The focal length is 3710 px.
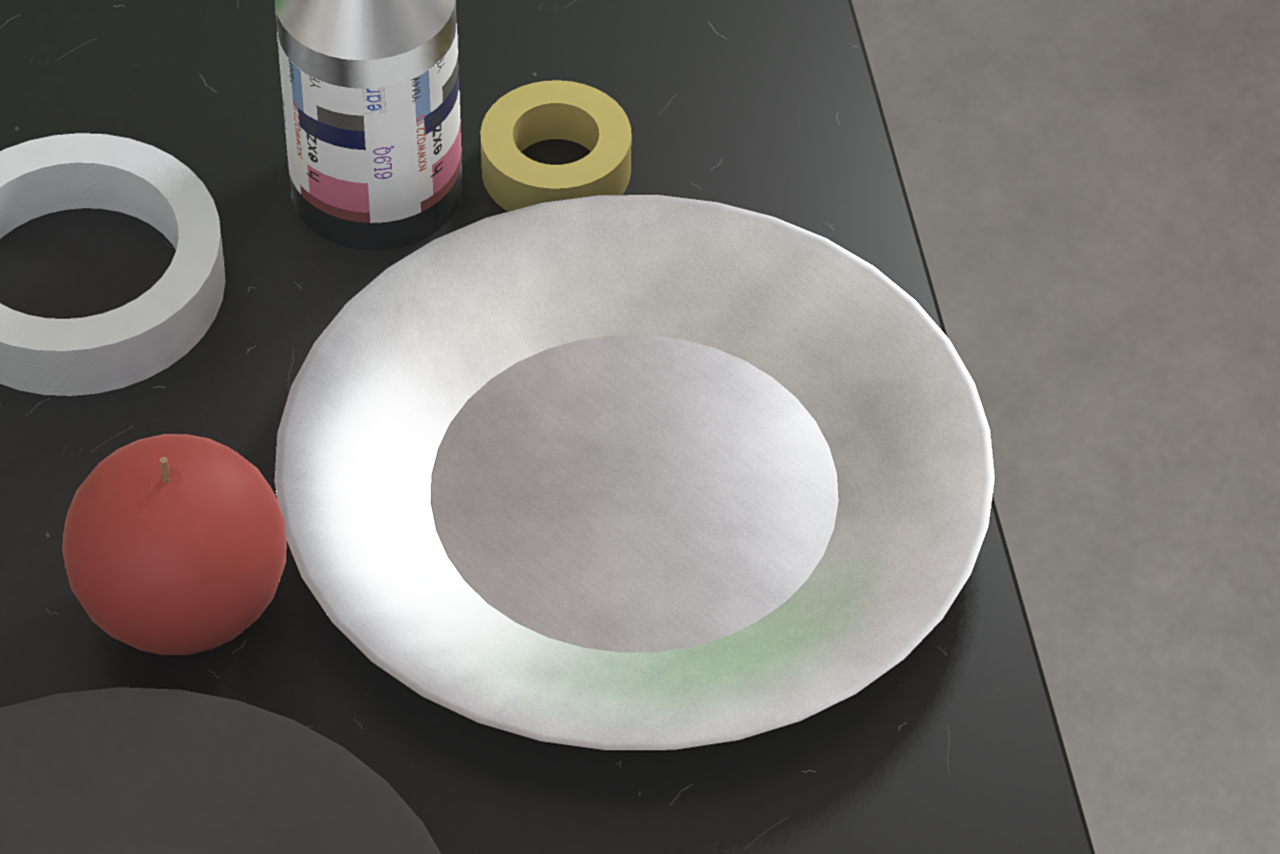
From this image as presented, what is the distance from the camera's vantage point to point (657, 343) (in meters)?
1.319

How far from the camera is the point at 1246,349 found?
2.558m

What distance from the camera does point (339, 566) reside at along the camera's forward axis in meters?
1.236

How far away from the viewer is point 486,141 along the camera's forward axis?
1.361 meters

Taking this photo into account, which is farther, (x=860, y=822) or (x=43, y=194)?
(x=43, y=194)

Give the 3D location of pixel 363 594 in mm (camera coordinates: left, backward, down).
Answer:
(92, -1229, 56)

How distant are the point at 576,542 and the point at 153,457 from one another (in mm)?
151

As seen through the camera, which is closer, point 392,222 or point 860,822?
point 860,822

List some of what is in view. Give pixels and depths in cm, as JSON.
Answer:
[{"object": "plate", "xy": [634, 472], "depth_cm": 128.1}]

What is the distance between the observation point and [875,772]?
1206 millimetres

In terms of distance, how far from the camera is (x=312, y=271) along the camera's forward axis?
134.4 centimetres

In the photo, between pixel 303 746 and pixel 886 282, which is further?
pixel 886 282

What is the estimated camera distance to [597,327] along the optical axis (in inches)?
52.03

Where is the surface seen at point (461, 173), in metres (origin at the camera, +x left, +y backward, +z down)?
(0.066, -1.364, -0.093)

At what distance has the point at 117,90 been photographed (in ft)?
4.601

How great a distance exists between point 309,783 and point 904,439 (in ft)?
0.808

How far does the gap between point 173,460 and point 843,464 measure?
236 millimetres

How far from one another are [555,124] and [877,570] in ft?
0.785
